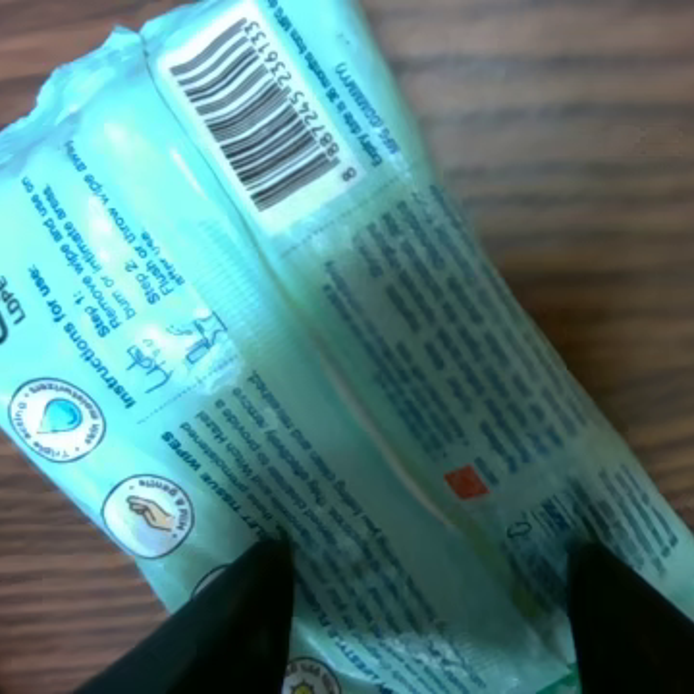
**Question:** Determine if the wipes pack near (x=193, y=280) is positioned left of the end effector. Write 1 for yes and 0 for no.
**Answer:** 1

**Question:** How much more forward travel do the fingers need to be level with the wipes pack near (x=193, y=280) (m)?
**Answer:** 0.009

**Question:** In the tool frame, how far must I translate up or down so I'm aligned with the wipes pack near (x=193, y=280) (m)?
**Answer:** up by 0.044

